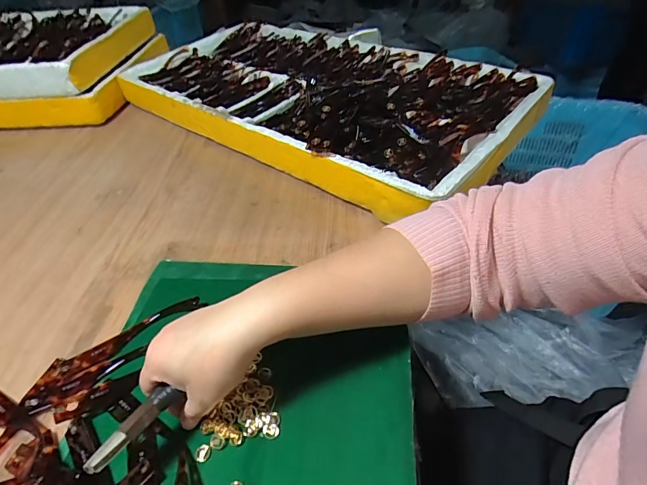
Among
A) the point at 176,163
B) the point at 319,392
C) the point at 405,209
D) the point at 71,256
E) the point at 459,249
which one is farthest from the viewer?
the point at 176,163

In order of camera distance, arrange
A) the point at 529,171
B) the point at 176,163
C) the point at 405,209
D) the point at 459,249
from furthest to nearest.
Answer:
1. the point at 529,171
2. the point at 176,163
3. the point at 405,209
4. the point at 459,249

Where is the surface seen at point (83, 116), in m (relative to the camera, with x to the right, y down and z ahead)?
(-0.453, -0.238, 0.752)

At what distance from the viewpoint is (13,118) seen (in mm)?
779

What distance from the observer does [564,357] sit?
811 millimetres

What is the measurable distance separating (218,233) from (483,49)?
7.589 feet

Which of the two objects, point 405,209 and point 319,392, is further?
point 405,209

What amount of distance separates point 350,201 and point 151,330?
278 mm

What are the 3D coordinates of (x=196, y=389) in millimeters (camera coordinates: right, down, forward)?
(-92, 106, 287)

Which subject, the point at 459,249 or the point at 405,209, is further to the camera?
the point at 405,209

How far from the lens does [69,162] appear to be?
675mm

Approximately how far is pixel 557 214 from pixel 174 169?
52.9 cm

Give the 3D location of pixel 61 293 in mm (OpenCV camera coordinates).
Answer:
(-304, 59, 462)

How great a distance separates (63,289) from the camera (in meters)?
0.47

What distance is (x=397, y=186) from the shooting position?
1.471 ft

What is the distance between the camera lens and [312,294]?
0.934 ft

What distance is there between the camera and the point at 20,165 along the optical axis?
67.3cm

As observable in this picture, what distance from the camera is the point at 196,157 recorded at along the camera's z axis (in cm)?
65.7

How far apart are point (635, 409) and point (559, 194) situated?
136mm

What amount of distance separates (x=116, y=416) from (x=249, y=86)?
0.59m

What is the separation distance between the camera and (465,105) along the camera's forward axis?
606mm

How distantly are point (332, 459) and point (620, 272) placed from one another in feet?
0.77

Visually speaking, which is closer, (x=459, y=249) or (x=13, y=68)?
(x=459, y=249)
